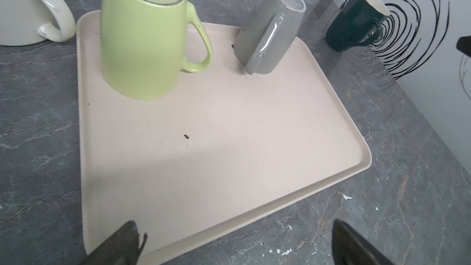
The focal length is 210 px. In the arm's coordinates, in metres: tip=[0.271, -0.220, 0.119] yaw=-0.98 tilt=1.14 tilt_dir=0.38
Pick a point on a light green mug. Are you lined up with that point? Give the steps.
Light green mug: at (147, 10)
Where the gripper would land if lowered straight down: (183, 247)
Offset right in the picture: about -0.071 m
Offset up in the picture: about 0.142 m
Picture right, in the arm's axes = (cos(yaw), sin(yaw)) = (cos(-0.98), sin(-0.98)) = (0.557, -0.830)
Picture up, in the arm's axes = (-sin(yaw), cos(yaw)) = (0.830, 0.557)
Move = offset right * picture right + offset up * picture up = -0.071 * (0.557, -0.830) + 0.142 * (0.830, 0.557) = (0.078, 0.138) m
Target = tip + move = (0.271, -0.220) + (0.078, 0.138) = (0.349, -0.082) m
Distance to move = sqrt(0.078^2 + 0.138^2) = 0.159 m
Lined up (within 0.02 m)? 0.159 >= 0.02, so no
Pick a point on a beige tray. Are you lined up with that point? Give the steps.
Beige tray: at (276, 142)
Where the gripper would land if lowered straight down: (183, 247)
Offset right in the picture: about 0.110 m
Offset up in the picture: about 0.117 m
Picture right, in the arm's axes = (cos(yaw), sin(yaw)) = (cos(-0.98), sin(-0.98)) = (0.557, -0.830)
Picture up, in the arm's axes = (-sin(yaw), cos(yaw)) = (0.830, 0.557)
Move = offset right * picture right + offset up * picture up = 0.110 * (0.557, -0.830) + 0.117 * (0.830, 0.557) = (0.158, -0.026) m
Target = tip + move = (0.271, -0.220) + (0.158, -0.026) = (0.429, -0.246) m
Distance to move = sqrt(0.158^2 + (-0.026)^2) = 0.160 m
Lined up (within 0.02 m)? 0.160 >= 0.02, so no
